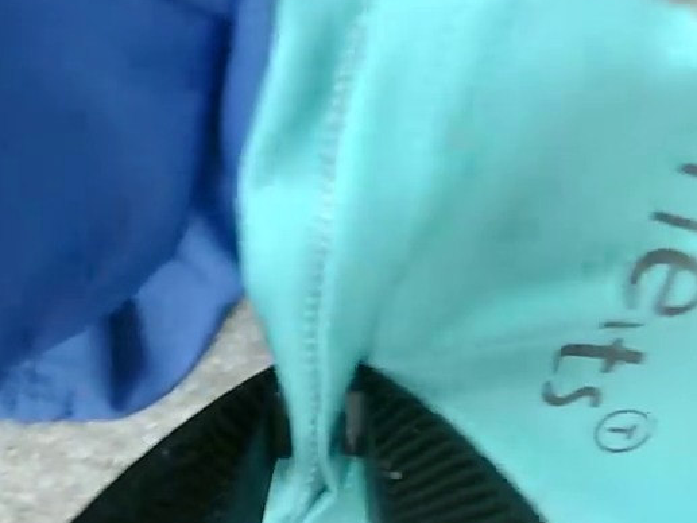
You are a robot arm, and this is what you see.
How far from the camera would you say the blue shirt at <64, 165> is?
A. 156 millimetres
B. 104 millimetres
C. 69 millimetres
D. 46 millimetres
C.

Which one is more distant from the lens: point <31, 436> or point <423, 436>?
A. point <423, 436>
B. point <31, 436>
B.

What distance separates the blue shirt at <64, 165> from point <92, 101>? (in millimetres)
8 millimetres

Distance from point <227, 205> to point <147, 477>?
A. 43 millimetres
B. 91 millimetres
A.

Quick check: how far is point <190, 274> from point <611, 463>?
A. 67 millimetres
B. 94 millimetres
B.

Distance of point <147, 477> from camera < 200 millimetres?
A. Yes
B. No
A.

Depth check: which is nearer the camera, point <227, 205> or point <92, 101>?
A. point <92, 101>
B. point <227, 205>
A.

How far does point <611, 463> lie from the point of view of this shot?
A. 257 millimetres
B. 128 millimetres
B.

